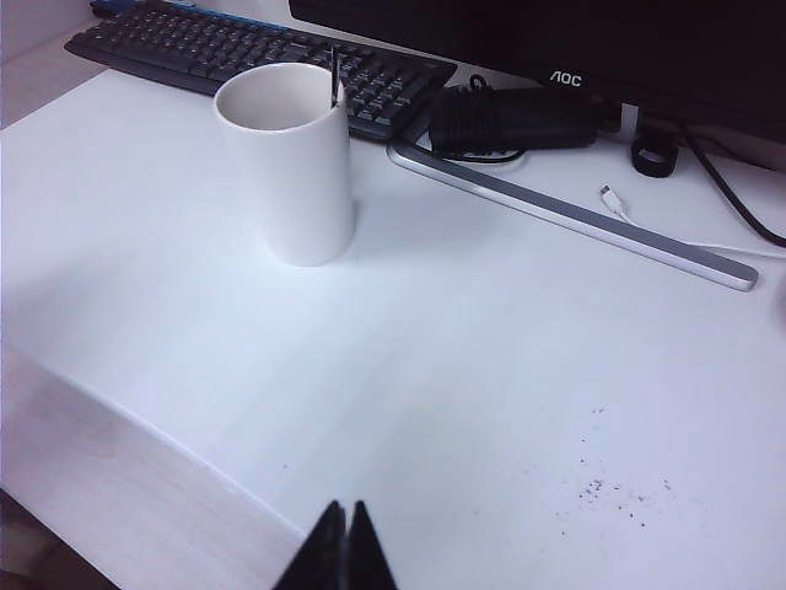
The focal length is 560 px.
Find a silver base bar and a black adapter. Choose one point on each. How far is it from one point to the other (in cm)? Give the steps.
Silver base bar: pixel (577, 221), depth ≈ 44.0 cm
Black adapter: pixel (516, 117), depth ≈ 49.9 cm
Difference in the image plane ≈ 10.7 cm
Depth difference = 49.9 - 44.0 = 5.9 cm
Distance = √(difference in the image plane² + depth difference²) = √(10.7² + 5.9²) = 12.2 cm
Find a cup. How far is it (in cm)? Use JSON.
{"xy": [295, 166], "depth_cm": 35.7}
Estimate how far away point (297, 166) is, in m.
0.36
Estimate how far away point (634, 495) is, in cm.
30.7
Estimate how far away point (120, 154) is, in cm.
53.0
